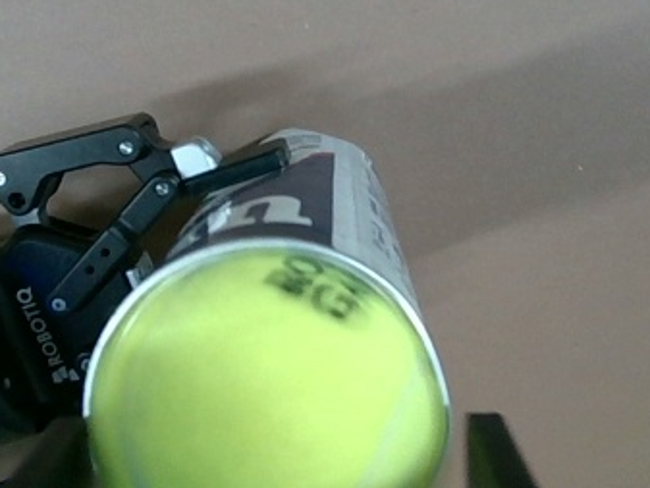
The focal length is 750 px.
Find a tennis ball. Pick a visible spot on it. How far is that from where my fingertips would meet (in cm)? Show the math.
Where the fingertips would meet: at (279, 436), depth ≈ 16.4 cm
Tennis ball: at (267, 402), depth ≈ 14.0 cm
Ahead = object depth − fingertip depth = 14.0 − 16.4 = -2.4 cm
Right of the fingertips ≈ -0.1 cm
Down from the fingertips ≈ -1.5 cm
Total distance = √(ahead² + right² + down²) = √((-2.4)² + (-0.1)² + (-1.5)²) = 2.8 cm
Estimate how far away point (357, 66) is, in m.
0.342
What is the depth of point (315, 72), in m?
0.342
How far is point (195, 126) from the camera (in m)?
0.346
